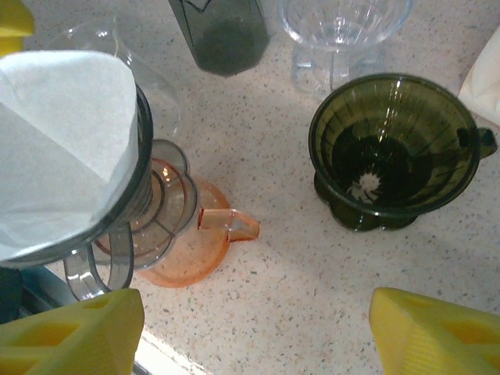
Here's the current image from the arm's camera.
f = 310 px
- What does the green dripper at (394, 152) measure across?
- Around 4.7 inches.
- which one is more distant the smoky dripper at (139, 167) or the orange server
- The orange server.
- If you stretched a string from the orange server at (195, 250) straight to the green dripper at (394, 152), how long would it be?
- Around 7.5 inches.
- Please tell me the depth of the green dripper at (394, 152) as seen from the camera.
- Around 10.0 inches.
